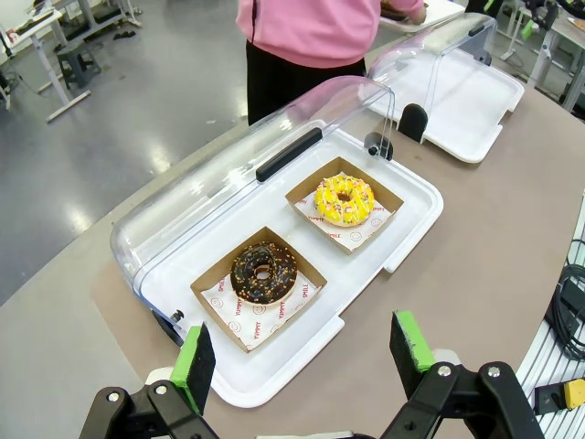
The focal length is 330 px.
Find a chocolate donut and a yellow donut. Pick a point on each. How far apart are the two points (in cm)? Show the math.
Chocolate donut: at (254, 287), depth ~ 44.1 cm
Yellow donut: at (344, 198), depth ~ 52.4 cm
Gap across the image ~ 18.4 cm
Depth gap = 52.4 - 44.1 = 8.3 cm
Straight-line distance = sqrt(gap across the image**2 + depth gap**2) = sqrt(18.4**2 + 8.3**2) = 20.2 cm
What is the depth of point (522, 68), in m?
2.393
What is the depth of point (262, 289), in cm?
43.9
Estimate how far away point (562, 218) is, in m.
0.510
